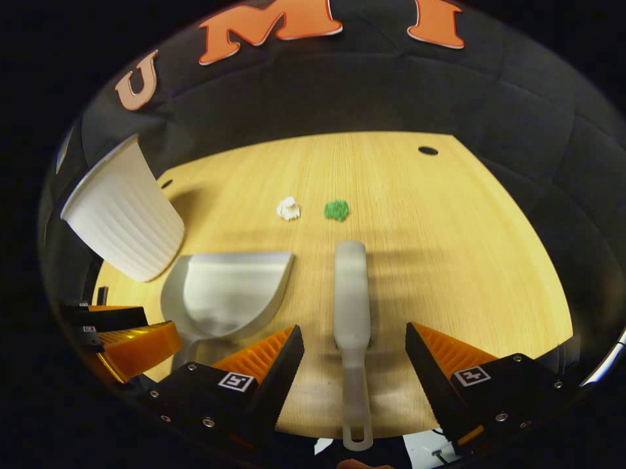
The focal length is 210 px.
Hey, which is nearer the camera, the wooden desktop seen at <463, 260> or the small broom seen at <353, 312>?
small broom

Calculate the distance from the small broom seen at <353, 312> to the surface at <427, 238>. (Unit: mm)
177

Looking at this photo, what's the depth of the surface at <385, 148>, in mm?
467

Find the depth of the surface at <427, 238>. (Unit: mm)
273

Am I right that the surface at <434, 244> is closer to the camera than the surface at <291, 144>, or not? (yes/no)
Yes

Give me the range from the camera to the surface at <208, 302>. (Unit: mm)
252

